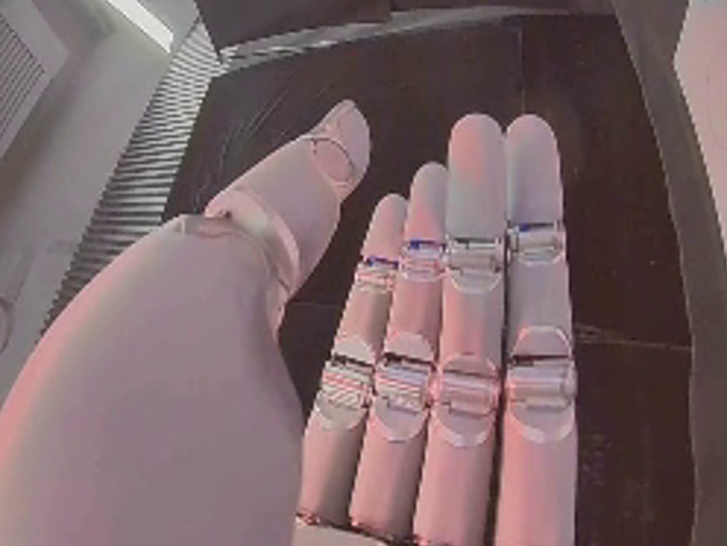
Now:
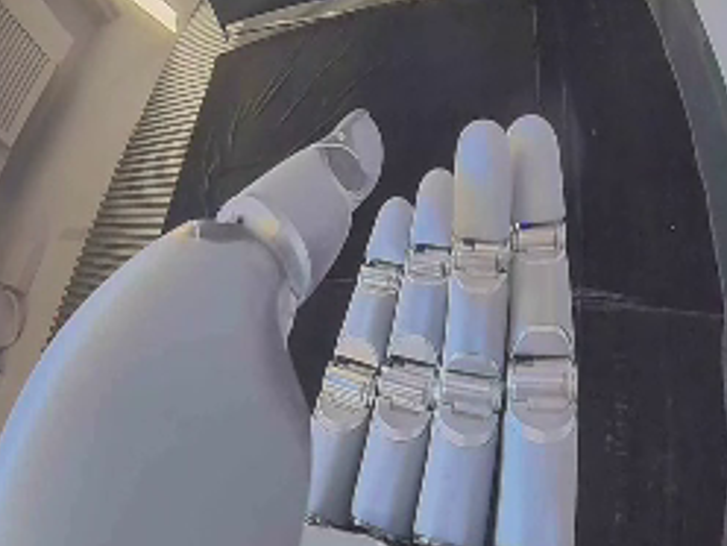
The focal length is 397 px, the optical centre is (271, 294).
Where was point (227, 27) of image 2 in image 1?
[221, 51]
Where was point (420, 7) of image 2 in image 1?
[411, 41]
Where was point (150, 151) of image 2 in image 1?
[142, 169]
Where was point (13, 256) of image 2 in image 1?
[1, 266]
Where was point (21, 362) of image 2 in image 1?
[7, 371]
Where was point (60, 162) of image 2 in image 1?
[51, 175]
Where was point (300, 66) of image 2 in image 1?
[291, 94]
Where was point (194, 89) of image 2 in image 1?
[187, 110]
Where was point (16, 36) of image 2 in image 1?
[11, 47]
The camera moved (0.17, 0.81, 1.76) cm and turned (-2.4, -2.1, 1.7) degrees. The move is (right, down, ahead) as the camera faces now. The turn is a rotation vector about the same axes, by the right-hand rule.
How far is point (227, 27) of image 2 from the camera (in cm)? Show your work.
Same point in image 1: (221, 51)
Lens distortion: too large to triangulate
Depth ≈ 135.9 cm
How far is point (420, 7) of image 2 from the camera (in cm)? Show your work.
Same point in image 1: (411, 41)
Lens distortion: too large to triangulate
Depth ≈ 103.5 cm
